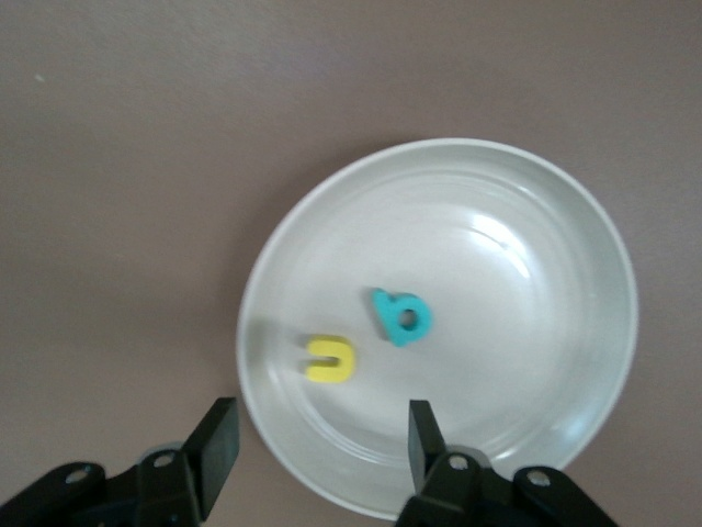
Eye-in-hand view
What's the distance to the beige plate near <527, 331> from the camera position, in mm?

about 230 mm

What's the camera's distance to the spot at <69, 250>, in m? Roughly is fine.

about 0.20 m

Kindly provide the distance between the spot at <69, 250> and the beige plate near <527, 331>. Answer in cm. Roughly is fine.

about 24 cm

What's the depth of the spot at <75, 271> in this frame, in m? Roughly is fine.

about 0.21 m

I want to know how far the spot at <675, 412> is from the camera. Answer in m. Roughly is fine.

about 0.26 m

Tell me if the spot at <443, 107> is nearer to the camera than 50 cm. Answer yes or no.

yes

